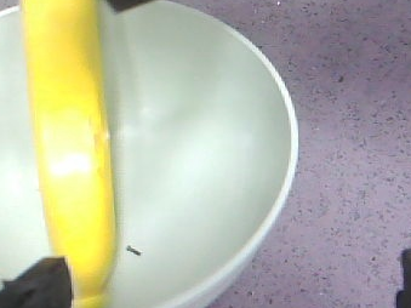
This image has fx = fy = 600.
**Which is further off, the spot at pixel (x=159, y=6) or the spot at pixel (x=311, y=93)?**
the spot at pixel (x=311, y=93)

**Where along the depth axis is the spot at pixel (x=6, y=106), counting from the camera?**
345 millimetres

**What depth does the camera see the bowl at (x=210, y=119) at?**
348 millimetres

**Estimate the true distance between the banana at (x=73, y=147) and the spot at pixel (x=6, y=106).**
63 millimetres

**The banana at (x=73, y=147): less than 170 millimetres from camera?**
no

**Now determine: the spot at pixel (x=385, y=40) or the spot at pixel (x=111, y=267), which is farther from the camera?**
the spot at pixel (x=385, y=40)

**Compute the depth of the spot at pixel (x=277, y=188) in camera coordinates.**
271 millimetres

**Is the spot at pixel (x=25, y=159) out past 100 millimetres from the camera?**
yes

